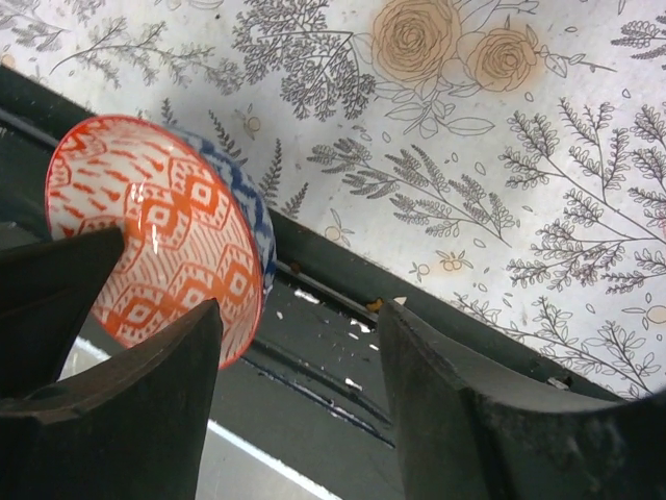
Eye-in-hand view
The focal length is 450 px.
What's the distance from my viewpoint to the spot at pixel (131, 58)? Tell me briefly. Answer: About 25 centimeters from the camera.
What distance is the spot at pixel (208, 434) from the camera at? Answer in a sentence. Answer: Its depth is about 31 centimeters.
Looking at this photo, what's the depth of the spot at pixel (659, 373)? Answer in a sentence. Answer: The depth is 23 centimeters.
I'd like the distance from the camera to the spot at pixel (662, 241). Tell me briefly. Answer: Looks like 21 centimeters.
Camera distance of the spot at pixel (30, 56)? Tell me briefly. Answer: Close to 27 centimeters.
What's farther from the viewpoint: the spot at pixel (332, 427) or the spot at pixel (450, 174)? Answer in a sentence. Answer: The spot at pixel (332, 427) is further away.
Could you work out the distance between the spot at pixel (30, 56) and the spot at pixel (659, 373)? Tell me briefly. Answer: roughly 39 centimeters
